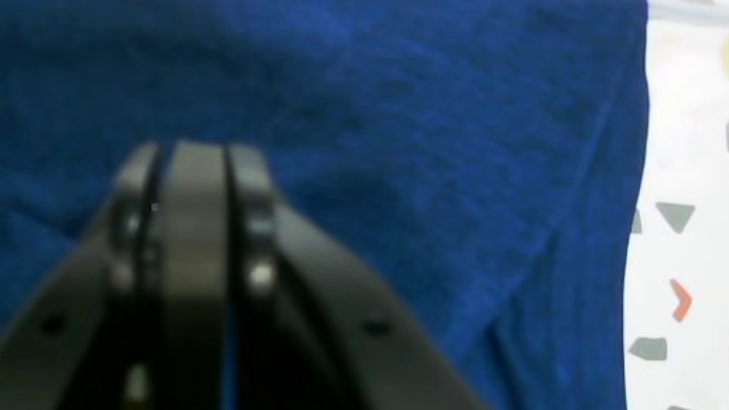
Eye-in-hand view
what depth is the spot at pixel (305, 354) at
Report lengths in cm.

8.5

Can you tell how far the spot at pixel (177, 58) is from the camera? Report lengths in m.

0.195

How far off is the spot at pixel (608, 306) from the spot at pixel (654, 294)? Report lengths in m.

0.014

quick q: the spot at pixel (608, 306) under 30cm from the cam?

Yes

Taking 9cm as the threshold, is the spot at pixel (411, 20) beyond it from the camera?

Yes

